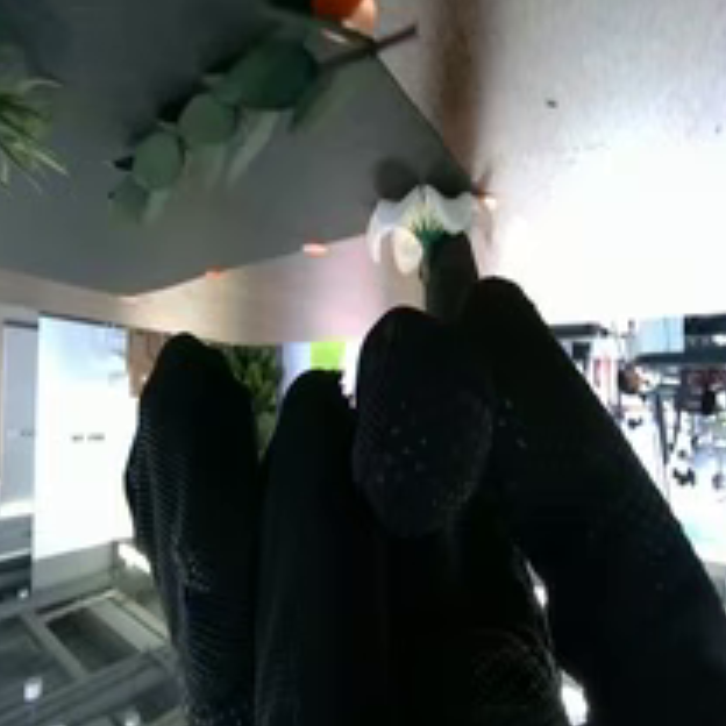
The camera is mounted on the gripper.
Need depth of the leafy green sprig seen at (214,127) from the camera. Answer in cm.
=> The camera is 9.8 cm from the leafy green sprig seen at (214,127).
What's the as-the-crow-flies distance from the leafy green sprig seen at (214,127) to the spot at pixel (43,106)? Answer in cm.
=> 5.0 cm
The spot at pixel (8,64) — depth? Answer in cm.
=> Somewhere near 9.3 cm.
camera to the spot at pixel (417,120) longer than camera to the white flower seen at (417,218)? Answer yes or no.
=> no
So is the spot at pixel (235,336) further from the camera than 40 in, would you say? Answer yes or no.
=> no
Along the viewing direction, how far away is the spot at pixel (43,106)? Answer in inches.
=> Its depth is about 4.2 in.
